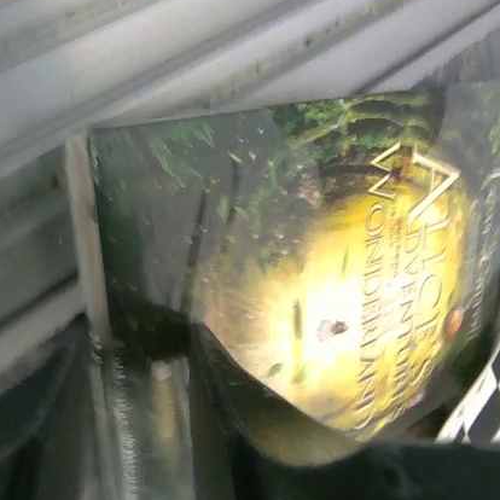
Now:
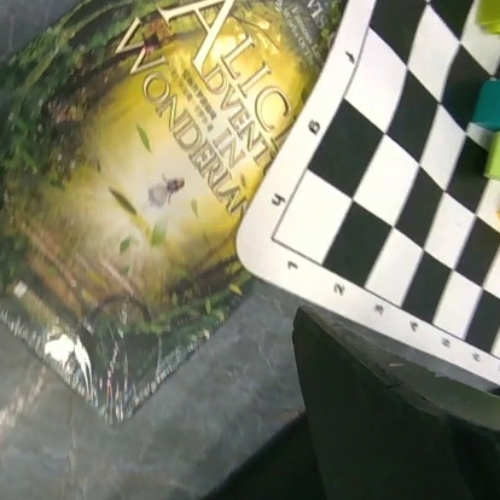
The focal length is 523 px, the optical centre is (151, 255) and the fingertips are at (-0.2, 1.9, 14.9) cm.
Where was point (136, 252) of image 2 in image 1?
[278, 383]
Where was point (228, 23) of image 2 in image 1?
[443, 197]
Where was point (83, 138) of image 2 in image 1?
[307, 229]
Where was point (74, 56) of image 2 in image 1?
[345, 141]
